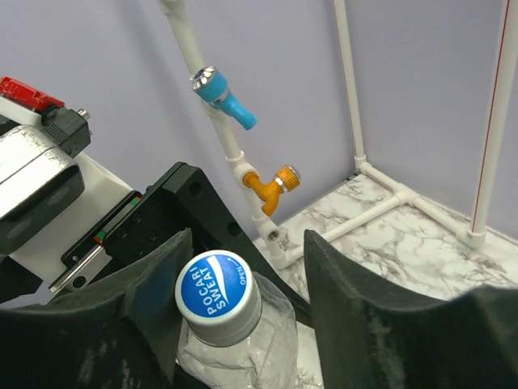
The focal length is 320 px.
Does aligning the hand with the blue valve at (209, 83) involve moving right? (Y/N) N
how far left-right is the orange tap at (286, 180) relative to the hand
In centimeters, please. right: 4.6
Along the approach vector, what's the offset from the TCP to the orange tap at (286, 180), in centimeters? Leave out the unit. 25.6
Do you know how far the fingertips are from the blue-and-white cap at (216, 292), in centimeters? Leave out the unit. 4.0
how far ahead of the gripper tips is the blue valve at (209, 83) along its axis
In centimeters, please. Leave out the unit. 25.4
